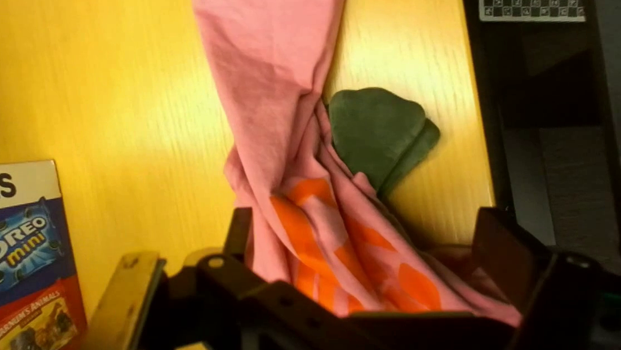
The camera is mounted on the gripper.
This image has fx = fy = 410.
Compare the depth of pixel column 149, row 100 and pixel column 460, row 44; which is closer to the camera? Pixel column 460, row 44 is closer.
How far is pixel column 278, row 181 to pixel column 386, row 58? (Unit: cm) The distance is about 13.8 cm.
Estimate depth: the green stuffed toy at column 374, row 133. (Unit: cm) 29.4 cm, roughly.
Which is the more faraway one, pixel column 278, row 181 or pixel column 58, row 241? That would be pixel column 58, row 241.
